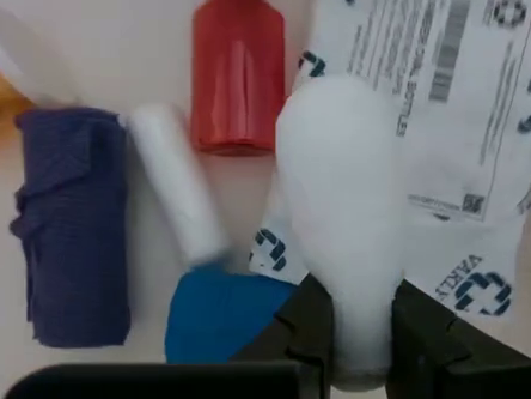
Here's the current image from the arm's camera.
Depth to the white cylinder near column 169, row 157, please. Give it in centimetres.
18.7 cm.
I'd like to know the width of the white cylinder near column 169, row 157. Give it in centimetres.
2.4 cm.
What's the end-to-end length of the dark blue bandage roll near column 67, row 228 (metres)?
0.101 m.
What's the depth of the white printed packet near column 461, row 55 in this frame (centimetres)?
16.1 cm.
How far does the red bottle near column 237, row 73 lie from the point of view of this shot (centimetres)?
16.6 cm.
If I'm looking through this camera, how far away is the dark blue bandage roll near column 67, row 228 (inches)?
6.4 in.
